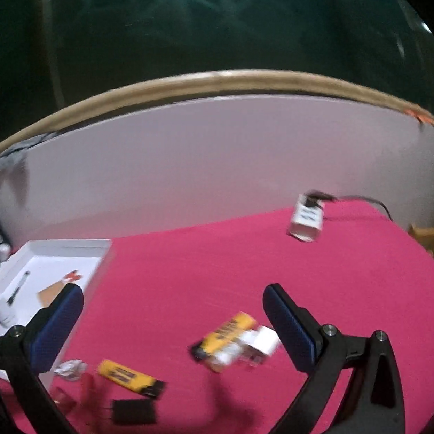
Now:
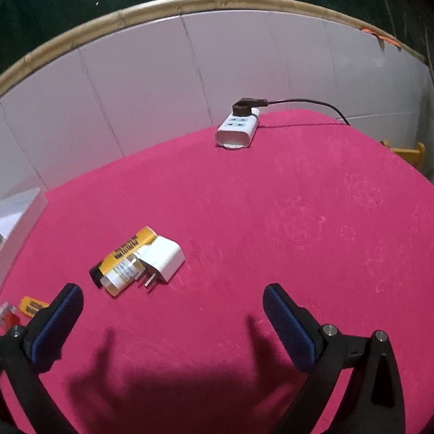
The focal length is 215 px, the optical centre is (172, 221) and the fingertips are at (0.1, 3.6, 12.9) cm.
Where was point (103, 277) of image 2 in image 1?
[210, 356]
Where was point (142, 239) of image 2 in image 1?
[240, 324]
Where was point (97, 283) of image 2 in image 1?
[198, 359]
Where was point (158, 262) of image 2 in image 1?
[265, 349]
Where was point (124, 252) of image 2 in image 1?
[225, 334]
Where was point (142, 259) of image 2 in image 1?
[253, 345]
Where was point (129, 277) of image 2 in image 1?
[236, 358]
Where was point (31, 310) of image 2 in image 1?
[117, 376]
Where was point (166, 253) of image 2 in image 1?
[271, 341]
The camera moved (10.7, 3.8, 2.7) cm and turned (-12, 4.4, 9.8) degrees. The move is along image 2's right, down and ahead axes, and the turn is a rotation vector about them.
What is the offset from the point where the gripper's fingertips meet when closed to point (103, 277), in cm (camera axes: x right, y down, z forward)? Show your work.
In image 1: (210, 356)
Lens distortion: too large to triangulate
Depth ≈ 18.5 cm
Right of the camera ≈ -6.4 cm
Down from the camera ≈ 5.1 cm
From the fingertips = (right, down, depth) - fingertips = (-6.4, 5.1, 18.5) - (0.1, 3.6, 12.9) = (-6.5, 1.5, 5.6) cm
Is that point where the fingertips would close? no
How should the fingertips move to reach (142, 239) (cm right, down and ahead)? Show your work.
In image 1: (240, 324)
Lens distortion: too large to triangulate
Depth ≈ 21.1 cm
Right of the camera = (x - centre x) × depth / focal length = (142 - 172) × 21.1 / 215 = -2.9 cm
Down from the camera = (y - centre y) × depth / focal length = (239 - 221) × 21.1 / 215 = 1.8 cm
From the fingertips = (right, down, depth) - fingertips = (-2.9, 1.8, 21.1) - (0.1, 3.6, 12.9) = (-3.0, -1.8, 8.2) cm
Is that point where the fingertips would close? no
